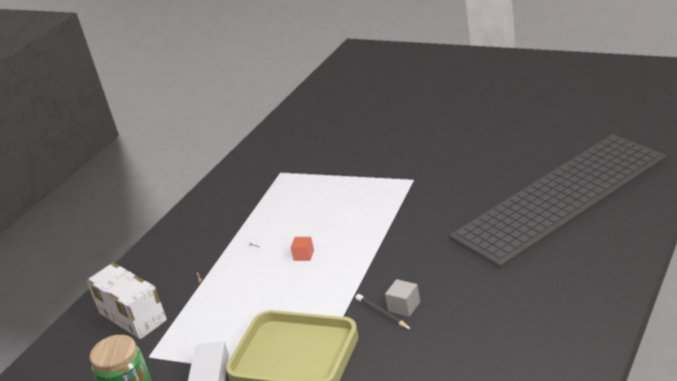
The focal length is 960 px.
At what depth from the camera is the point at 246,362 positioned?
1.536 meters

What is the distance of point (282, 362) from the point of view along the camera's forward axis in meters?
1.522

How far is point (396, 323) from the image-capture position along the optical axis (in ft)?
5.098

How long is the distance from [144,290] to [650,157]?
95.9 cm

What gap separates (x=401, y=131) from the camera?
207.0cm

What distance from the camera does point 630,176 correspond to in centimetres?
175.8

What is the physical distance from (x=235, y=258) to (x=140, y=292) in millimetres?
223

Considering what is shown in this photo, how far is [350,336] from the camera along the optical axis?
1.516 m

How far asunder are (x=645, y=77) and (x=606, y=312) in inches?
30.51

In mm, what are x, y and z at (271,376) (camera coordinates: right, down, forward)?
(-105, 291, 1500)

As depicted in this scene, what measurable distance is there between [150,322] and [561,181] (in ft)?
2.585

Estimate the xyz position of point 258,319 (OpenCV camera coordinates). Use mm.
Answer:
(-133, 215, 1598)

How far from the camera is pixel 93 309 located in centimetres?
173.3

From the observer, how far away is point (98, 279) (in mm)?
1673

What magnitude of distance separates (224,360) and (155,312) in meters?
0.187

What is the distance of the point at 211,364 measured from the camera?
150.7cm

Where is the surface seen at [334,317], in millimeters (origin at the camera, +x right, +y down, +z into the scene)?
(-7, 207, 1561)

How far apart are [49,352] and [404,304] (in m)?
0.623
